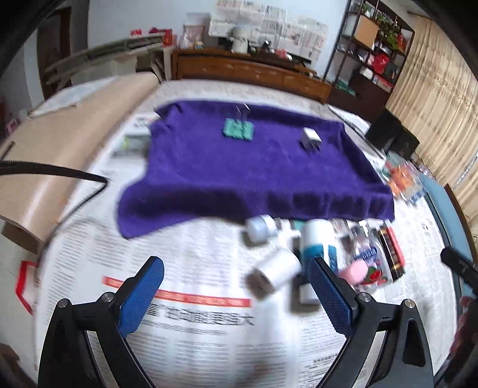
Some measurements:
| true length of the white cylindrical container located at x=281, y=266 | 3.9 centimetres |
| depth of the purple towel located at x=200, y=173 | 21.3 centimetres |
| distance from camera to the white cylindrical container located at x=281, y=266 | 13.7 centimetres |
